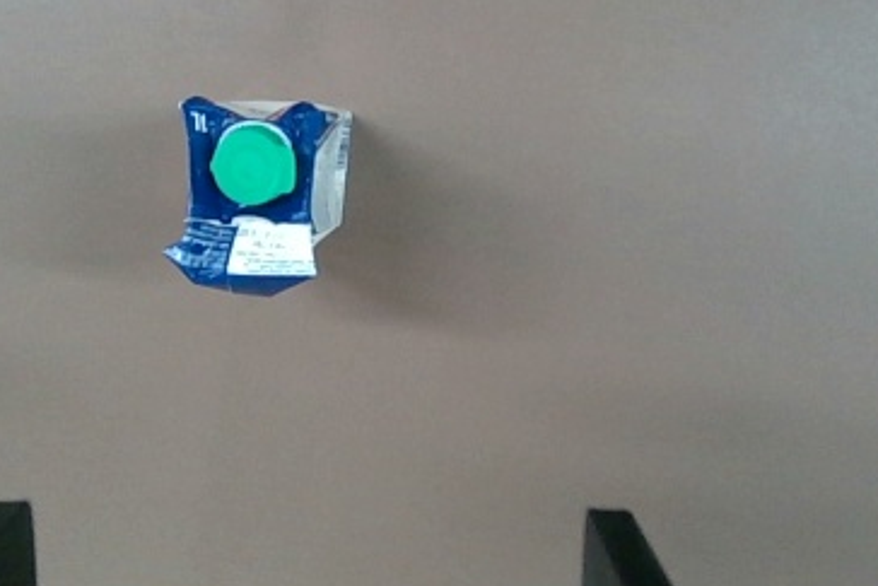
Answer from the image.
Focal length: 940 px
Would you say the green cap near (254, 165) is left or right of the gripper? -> Left
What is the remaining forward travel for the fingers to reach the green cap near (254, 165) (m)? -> 0.220 metres
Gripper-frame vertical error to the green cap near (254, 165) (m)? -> 0.045 metres up
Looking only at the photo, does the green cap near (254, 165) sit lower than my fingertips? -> No
